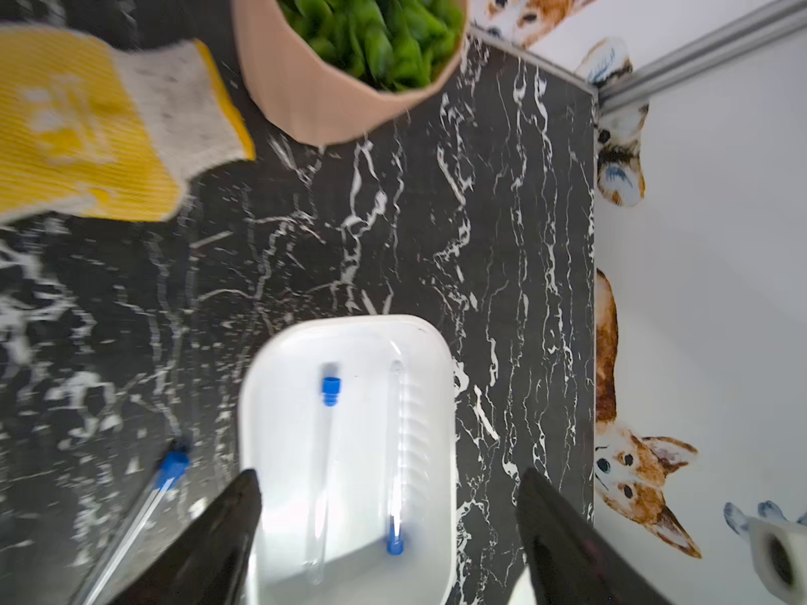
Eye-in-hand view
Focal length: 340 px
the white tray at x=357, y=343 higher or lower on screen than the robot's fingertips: higher
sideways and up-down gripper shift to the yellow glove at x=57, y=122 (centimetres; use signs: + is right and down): [-20, -8]
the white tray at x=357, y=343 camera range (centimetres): 30
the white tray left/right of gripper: left
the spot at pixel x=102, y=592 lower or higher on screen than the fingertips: lower
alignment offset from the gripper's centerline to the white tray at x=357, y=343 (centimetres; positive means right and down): [-3, 9]
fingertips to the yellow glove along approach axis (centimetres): 16
